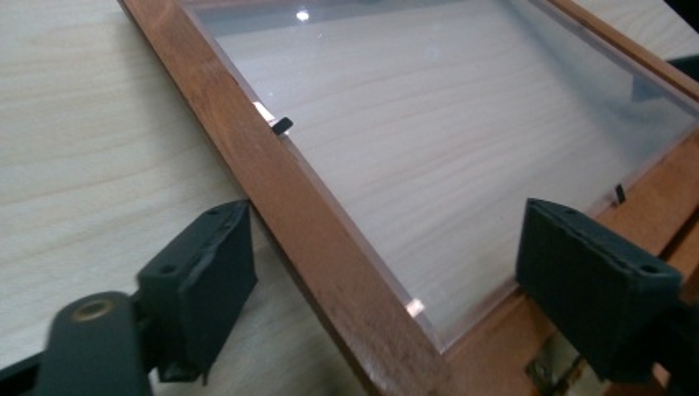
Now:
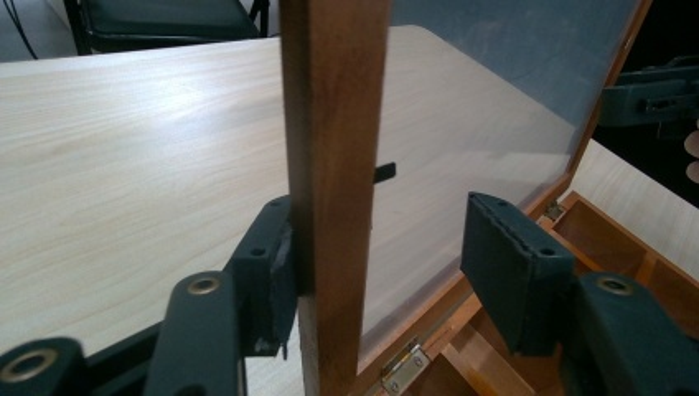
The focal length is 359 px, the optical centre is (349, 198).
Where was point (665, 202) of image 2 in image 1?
out of view
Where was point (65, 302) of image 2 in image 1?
[34, 161]
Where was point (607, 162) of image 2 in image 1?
out of view
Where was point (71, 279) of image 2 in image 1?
[46, 128]
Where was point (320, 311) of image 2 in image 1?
on the gripper
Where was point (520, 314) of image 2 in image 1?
on the gripper
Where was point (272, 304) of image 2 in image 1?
on the gripper
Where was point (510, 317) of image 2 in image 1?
on the gripper
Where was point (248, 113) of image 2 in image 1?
out of view
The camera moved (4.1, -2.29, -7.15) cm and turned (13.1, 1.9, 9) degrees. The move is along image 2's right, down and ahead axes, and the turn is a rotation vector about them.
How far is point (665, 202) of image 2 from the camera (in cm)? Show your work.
Same point in image 1: out of view, so can't triangulate
Estimated depth: about 41.6 cm
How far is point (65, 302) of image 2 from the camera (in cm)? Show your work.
Same point in image 1: (34, 161)
Lens distortion: small
Corrected for the turn = (34, 161) rotated by (-13.1, -1.9, -9) degrees = (11, 297)
Shift in x = 11 - 65 = -54 px
Pixels from centre = 11 - 349 = -338 px
Depth = (focal length * move right - pixels from centre * move ahead) / shift = (359 * 4.1 - (-338) * (-7.15)) / (-54) = (1471.9 - 2416.7) / (-54) = -944.8 / (-54) = 17.5 cm
